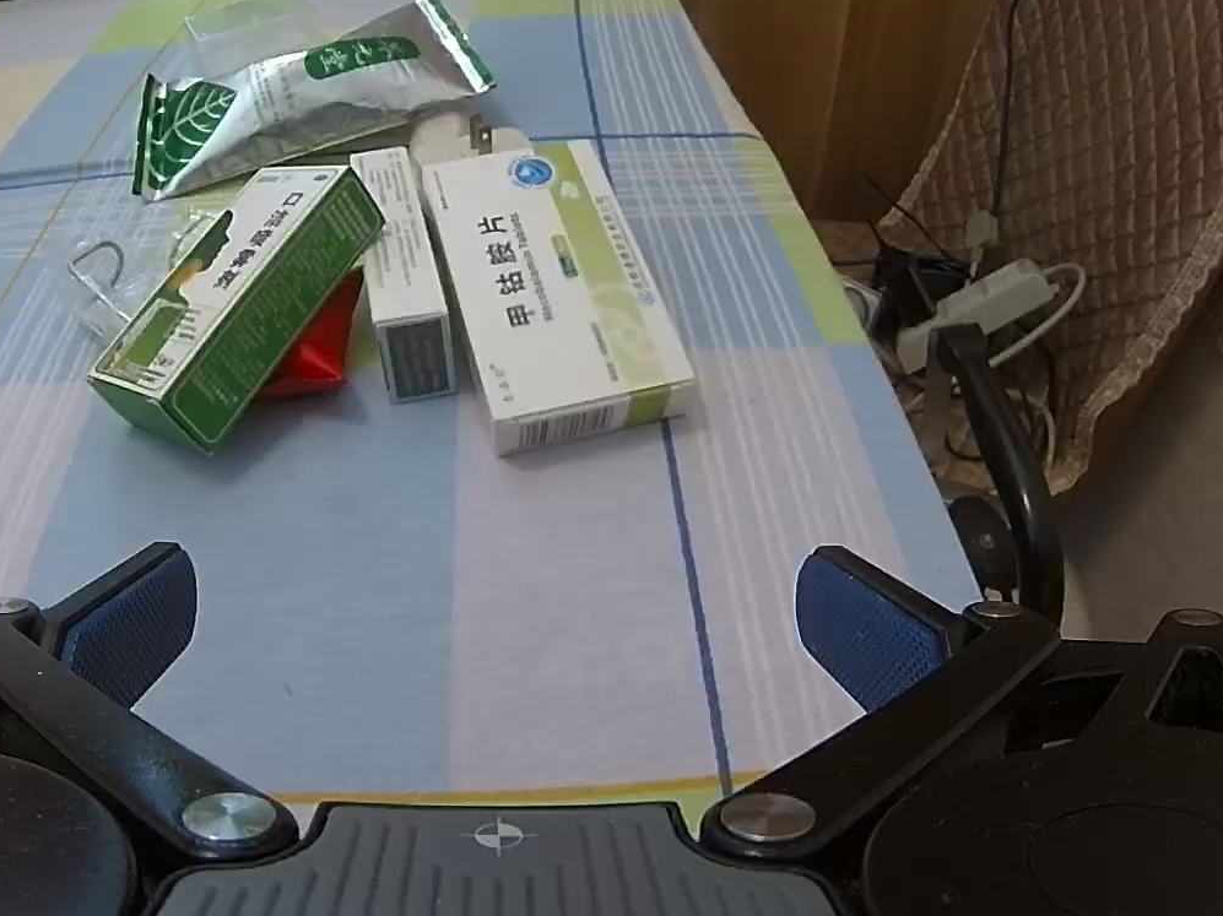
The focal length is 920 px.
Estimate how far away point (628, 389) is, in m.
0.31
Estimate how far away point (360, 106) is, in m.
0.46
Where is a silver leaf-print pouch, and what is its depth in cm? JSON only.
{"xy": [291, 97], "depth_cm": 45.8}
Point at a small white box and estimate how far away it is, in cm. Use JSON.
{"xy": [407, 281], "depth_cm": 33.4}
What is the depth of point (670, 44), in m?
0.58
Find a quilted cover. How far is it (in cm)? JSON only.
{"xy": [1150, 97], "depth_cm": 59.7}
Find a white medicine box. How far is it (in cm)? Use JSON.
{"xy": [561, 293], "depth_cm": 32.8}
